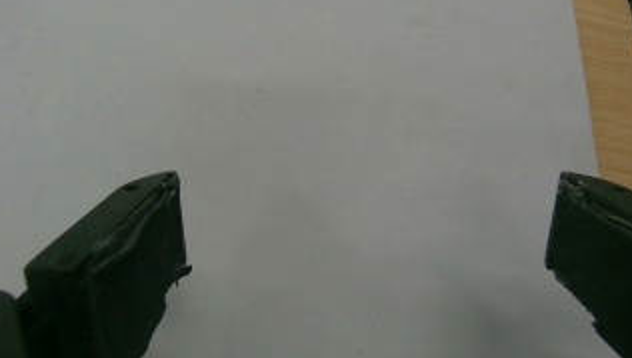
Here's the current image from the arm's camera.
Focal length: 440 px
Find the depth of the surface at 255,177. Around 5.4 inches
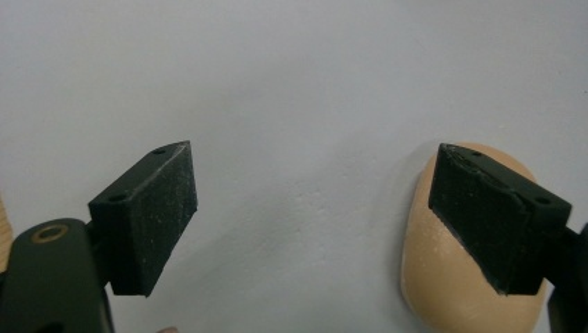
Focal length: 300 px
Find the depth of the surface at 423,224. Around 5.1 inches
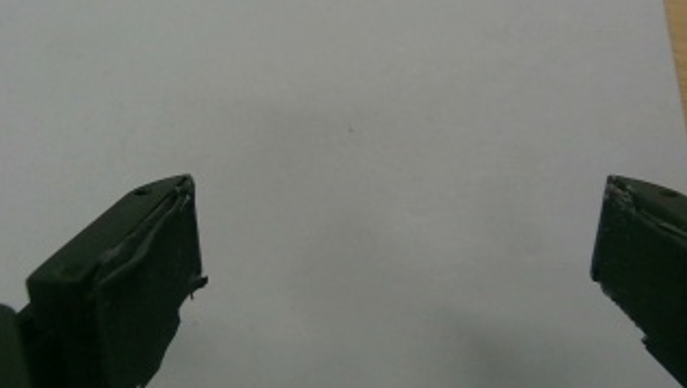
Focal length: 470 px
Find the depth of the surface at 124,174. Around 6.1 inches
